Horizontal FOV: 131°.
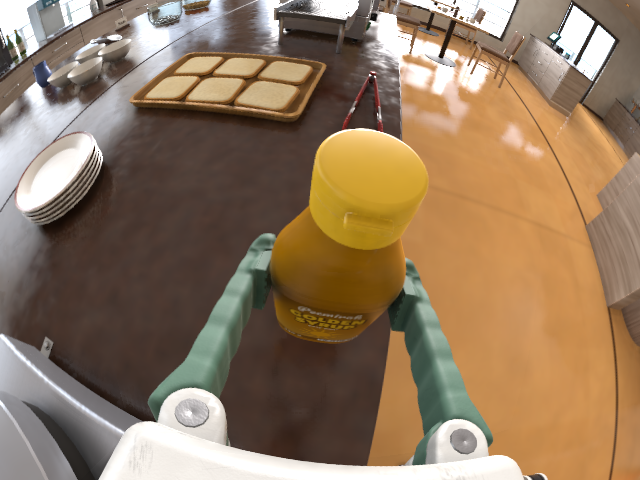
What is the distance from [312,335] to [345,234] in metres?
0.130

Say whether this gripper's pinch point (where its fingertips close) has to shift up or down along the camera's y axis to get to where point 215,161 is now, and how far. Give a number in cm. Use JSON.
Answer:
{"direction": "up", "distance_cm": 14.4}

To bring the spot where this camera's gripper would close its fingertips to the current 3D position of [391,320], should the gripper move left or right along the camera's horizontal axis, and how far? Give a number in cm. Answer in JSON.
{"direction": "right", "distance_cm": 3.2}

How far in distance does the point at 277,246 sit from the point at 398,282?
60mm

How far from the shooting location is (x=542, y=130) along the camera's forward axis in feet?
8.602

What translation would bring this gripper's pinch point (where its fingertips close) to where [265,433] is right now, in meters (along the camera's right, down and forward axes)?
(-0.063, 0.174, 0.054)

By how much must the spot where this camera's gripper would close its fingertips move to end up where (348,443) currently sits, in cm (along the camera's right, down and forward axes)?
(2.1, 18.8, 5.6)

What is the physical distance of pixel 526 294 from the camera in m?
1.346

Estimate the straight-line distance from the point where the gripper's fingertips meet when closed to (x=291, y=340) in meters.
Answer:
0.146

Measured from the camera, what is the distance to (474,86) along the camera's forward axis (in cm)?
286.3

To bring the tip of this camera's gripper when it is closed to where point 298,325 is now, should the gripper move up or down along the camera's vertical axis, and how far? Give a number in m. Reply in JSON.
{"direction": "down", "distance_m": 0.037}

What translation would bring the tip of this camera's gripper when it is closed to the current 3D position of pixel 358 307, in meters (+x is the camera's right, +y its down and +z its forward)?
(0.010, 0.014, -0.042)

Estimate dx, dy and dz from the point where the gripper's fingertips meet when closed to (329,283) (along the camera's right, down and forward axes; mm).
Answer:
(-4, 0, -55)

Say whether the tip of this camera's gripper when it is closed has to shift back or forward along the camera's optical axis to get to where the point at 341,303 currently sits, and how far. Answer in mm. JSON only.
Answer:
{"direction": "back", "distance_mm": 45}

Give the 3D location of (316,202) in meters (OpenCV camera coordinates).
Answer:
(-0.001, -0.012, 0.089)

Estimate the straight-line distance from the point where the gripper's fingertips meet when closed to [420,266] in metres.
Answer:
1.307

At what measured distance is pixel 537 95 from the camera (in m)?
3.468

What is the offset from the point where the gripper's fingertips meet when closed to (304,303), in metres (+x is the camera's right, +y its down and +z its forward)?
(-0.016, 0.013, -0.037)

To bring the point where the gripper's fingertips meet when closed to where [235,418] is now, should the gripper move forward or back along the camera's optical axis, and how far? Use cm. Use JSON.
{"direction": "forward", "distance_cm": 5.9}

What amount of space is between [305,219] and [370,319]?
3.06 inches
